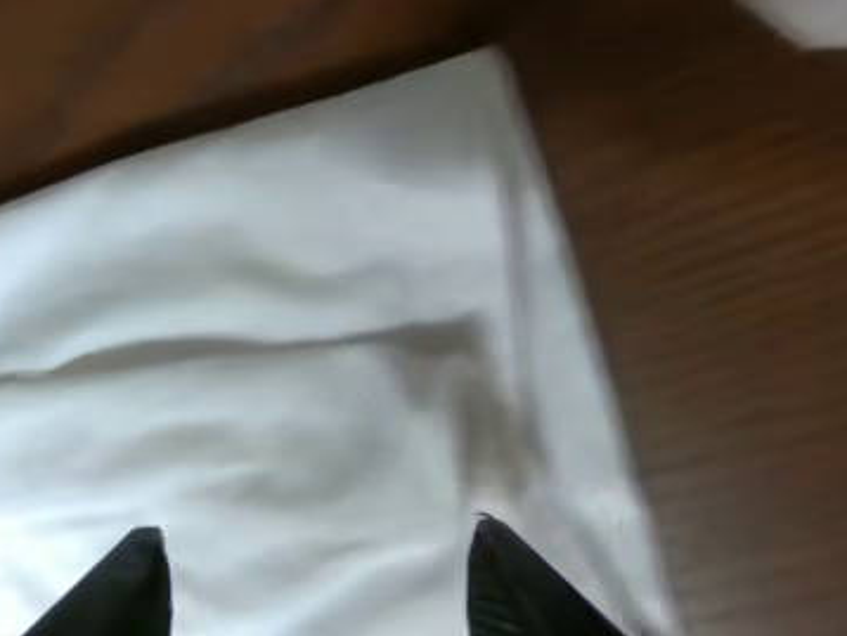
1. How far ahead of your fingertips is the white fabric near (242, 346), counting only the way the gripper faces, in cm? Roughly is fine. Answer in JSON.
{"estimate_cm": 9}
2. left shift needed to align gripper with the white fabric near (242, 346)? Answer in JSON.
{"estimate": true}
